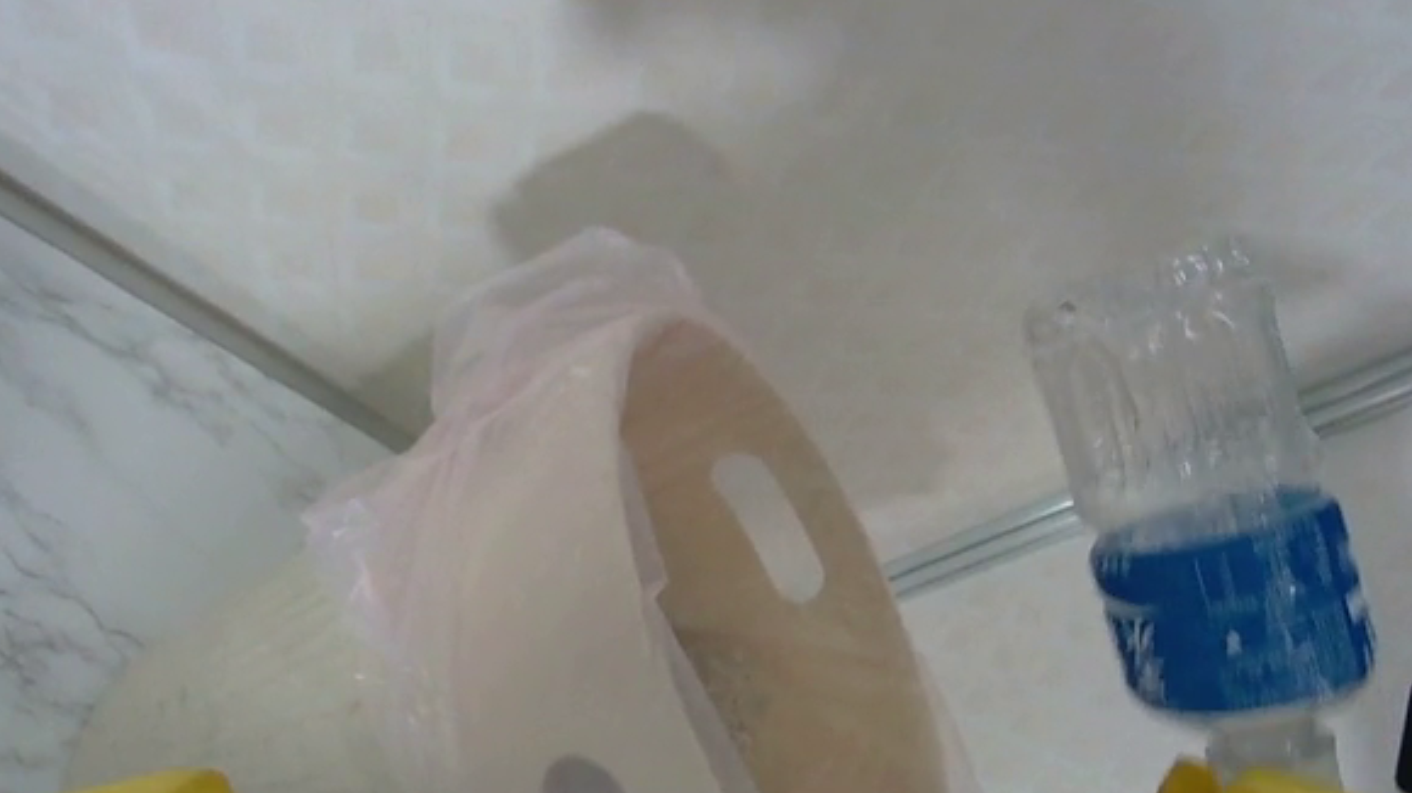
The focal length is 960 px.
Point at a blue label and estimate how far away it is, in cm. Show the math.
Pixel: (1254, 619)
Opposite edges: (1220, 542), (1255, 709)
Apparent size = sqrt((1255 - 1220)**2 + (709 - 542)**2) = 171 px
True size ~ 4.3 cm
Distance from the camera = focal length * true size / apparent size = 960 * 4.3 / 171 = 24.1 cm
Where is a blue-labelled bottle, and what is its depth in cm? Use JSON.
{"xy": [1228, 575], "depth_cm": 23.9}
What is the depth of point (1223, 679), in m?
0.24
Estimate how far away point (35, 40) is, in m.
0.44
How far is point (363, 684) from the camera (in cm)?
28.0
